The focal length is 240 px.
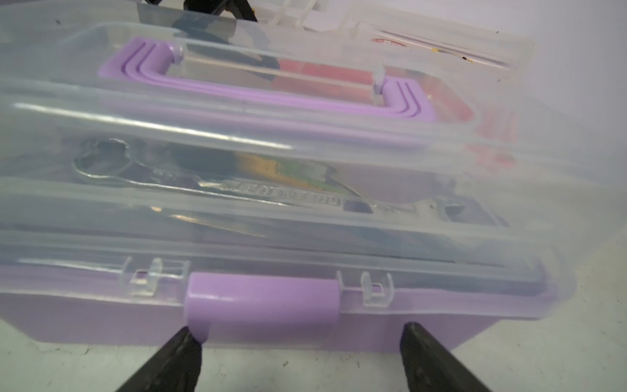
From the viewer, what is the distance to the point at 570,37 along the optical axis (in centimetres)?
37.3

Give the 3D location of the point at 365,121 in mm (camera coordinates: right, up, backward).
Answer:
(18, 25, -89)

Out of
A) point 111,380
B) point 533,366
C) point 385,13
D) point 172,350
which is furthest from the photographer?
point 385,13

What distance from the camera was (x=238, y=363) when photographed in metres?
0.131

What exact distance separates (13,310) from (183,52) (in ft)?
0.417

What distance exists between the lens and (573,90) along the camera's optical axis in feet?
1.290

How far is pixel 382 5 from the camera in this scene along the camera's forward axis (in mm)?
462

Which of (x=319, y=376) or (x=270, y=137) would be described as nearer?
(x=270, y=137)

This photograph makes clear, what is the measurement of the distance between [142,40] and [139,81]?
0.109 feet

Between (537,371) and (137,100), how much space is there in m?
0.257

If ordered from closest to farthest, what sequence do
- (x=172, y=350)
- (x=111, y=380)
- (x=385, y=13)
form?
1. (x=172, y=350)
2. (x=111, y=380)
3. (x=385, y=13)

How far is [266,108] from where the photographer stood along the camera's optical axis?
0.279 feet

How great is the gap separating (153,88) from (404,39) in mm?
505

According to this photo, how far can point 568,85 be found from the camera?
39.3 centimetres

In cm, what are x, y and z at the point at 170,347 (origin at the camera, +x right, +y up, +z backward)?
(-4.7, -4.7, -7.7)

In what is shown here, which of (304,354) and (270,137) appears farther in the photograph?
(304,354)

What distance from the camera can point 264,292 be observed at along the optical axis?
2.97 inches

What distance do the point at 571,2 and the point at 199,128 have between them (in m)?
0.529

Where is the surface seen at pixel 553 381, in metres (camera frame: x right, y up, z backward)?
(0.151, -0.109, -0.162)

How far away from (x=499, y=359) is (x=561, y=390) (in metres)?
0.036

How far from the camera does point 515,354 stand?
6.66 inches

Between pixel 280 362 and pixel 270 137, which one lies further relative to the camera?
pixel 280 362

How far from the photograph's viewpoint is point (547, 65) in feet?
1.294
